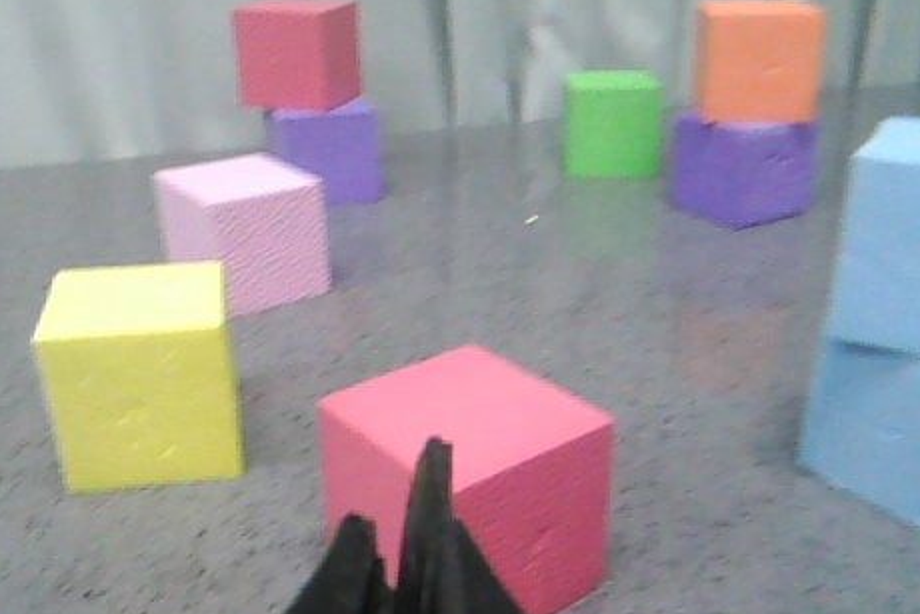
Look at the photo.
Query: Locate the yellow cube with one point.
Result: column 145, row 373
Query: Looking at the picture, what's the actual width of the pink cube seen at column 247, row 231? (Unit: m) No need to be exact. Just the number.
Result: 0.09
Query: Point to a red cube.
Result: column 471, row 473
